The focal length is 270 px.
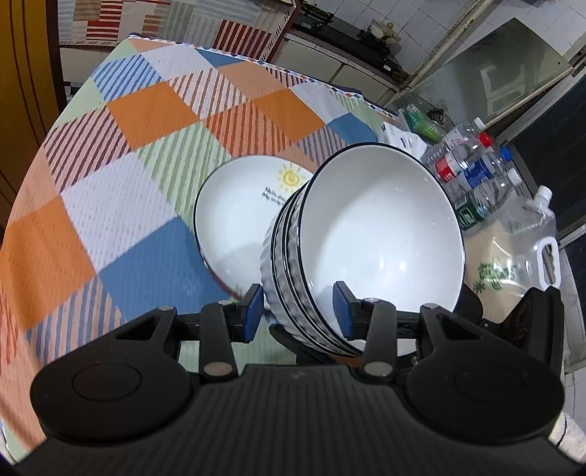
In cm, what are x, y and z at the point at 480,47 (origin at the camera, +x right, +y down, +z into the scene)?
(80.7, -78.5, 79.4)

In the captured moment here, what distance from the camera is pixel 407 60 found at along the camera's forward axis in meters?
1.386

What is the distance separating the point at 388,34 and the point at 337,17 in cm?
36.3

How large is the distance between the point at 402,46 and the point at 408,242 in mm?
1811

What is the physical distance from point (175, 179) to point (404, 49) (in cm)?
173.1

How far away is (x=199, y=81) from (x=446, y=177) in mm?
559

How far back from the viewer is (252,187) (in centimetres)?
34.5

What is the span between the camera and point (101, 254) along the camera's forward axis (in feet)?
0.809

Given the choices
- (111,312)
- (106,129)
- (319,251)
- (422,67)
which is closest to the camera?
(319,251)

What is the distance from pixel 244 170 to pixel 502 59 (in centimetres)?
115.9

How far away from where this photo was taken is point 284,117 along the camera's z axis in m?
0.493

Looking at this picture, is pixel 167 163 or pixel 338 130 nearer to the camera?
pixel 167 163

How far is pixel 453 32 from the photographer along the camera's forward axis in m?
0.881

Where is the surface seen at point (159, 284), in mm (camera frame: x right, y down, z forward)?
(-149, 63, 267)

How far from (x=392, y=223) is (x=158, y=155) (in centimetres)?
31.7

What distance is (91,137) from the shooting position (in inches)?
11.59

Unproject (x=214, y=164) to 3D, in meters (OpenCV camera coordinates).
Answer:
(-0.117, -0.088, 0.371)

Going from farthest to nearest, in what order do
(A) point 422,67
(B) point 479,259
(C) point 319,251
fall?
1. (A) point 422,67
2. (B) point 479,259
3. (C) point 319,251

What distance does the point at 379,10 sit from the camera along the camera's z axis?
1268mm

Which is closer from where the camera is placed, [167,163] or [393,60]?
[167,163]

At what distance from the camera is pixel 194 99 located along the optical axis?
1.355 ft

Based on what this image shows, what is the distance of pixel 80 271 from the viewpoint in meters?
0.225

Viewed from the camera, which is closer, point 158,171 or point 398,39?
point 158,171
